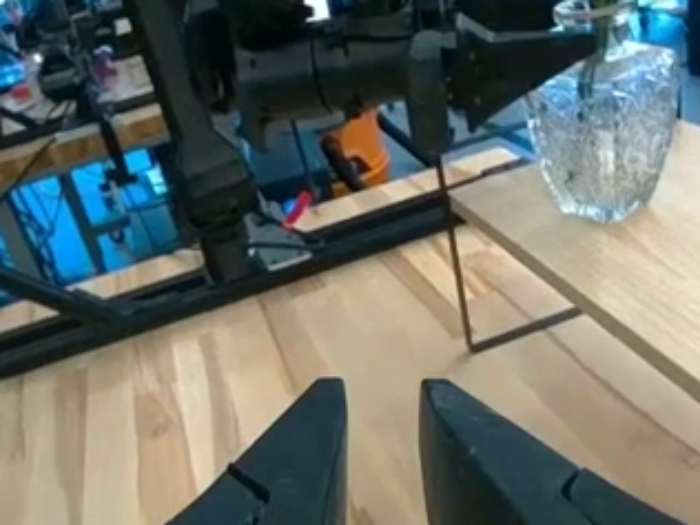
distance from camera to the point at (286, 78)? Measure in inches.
Close to 17.3 inches.
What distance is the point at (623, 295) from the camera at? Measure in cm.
It's roughly 37.7 centimetres from the lens.
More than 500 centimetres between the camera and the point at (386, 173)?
no
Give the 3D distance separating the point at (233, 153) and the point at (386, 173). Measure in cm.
221.2 centimetres or so.
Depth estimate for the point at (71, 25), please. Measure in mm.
About 1701 millimetres.
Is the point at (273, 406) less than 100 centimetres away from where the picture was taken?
yes
